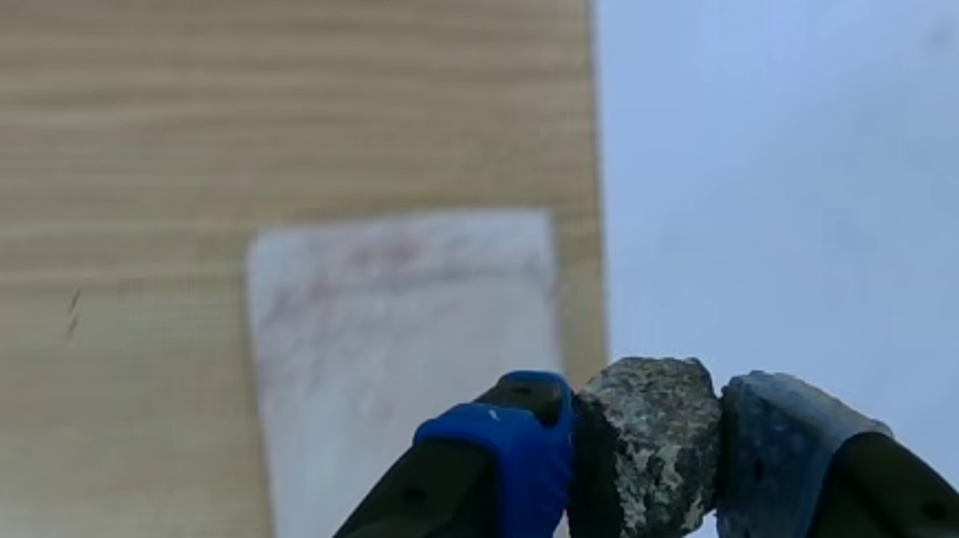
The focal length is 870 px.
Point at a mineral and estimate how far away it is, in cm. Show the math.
Pixel: (647, 453)
Endpoints: (573, 460), (717, 466)
Size in the image = sqrt((717 - 573)**2 + (466 - 460)**2) = 144 px
Real size ~ 2.3 cm
Depth = focal length * real size / size in the image = 870 * 2.3 / 144 = 13.9 cm
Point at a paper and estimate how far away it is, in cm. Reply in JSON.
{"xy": [893, 188], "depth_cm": 19.0}
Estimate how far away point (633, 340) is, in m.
0.191
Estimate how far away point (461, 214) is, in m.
0.173
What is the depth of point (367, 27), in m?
0.178
